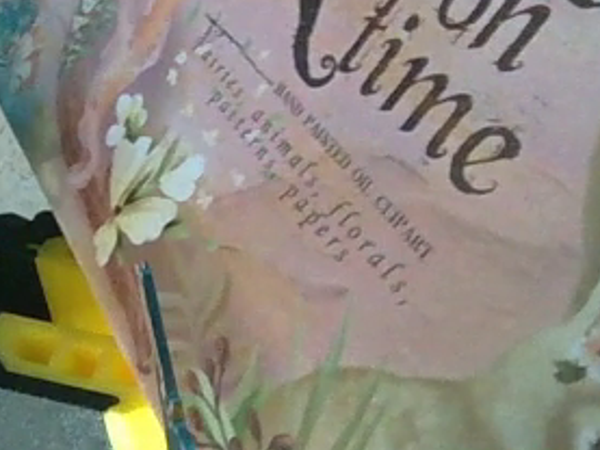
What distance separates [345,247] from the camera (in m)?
0.14

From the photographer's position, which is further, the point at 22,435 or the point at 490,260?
the point at 22,435

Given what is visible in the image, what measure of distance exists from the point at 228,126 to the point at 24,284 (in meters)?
0.09

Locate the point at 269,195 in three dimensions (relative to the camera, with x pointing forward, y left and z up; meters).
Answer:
(0.148, 0.006, 0.005)

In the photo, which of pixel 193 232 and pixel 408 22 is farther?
pixel 193 232

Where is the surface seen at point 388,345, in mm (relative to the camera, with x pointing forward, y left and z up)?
(126, -12, -17)

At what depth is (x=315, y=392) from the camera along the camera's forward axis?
133 millimetres

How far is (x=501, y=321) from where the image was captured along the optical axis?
0.12 metres

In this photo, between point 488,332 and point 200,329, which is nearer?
point 488,332

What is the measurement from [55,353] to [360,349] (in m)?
0.09

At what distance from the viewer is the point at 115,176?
0.18m

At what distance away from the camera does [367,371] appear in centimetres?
12.8

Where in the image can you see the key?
(172, 396)

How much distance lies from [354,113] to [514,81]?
0.03 meters

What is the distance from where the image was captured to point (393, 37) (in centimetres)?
13.6

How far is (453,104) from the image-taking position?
0.12m

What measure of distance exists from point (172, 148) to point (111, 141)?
0.02 m

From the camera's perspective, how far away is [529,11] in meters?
0.12
